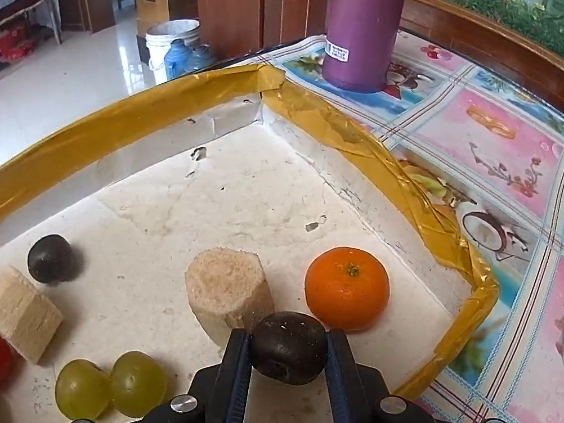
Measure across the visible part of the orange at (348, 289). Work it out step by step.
Real size ≈ 3.4 cm
Endpoints: (304, 289), (389, 289)
Size in the image = 389 - 304 = 85 px
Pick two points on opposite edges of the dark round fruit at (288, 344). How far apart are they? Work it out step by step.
Real size ≈ 2.5 cm
Endpoints: (280, 381), (297, 312)
Size in the image = sqrt((297 - 280)^2 + (381 - 312)^2) = 71 px
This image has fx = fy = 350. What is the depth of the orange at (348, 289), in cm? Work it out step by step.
Distance = focal length * real size / size in the image = 350 * 3.4 / 85 = 14.0 cm
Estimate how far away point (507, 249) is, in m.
0.184
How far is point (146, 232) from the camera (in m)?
0.173
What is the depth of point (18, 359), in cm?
12.6
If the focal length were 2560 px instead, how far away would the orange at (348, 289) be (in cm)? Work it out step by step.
Distance = focal length * real size / size in the image = 2560 * 3.4 / 85 = 102.4 cm
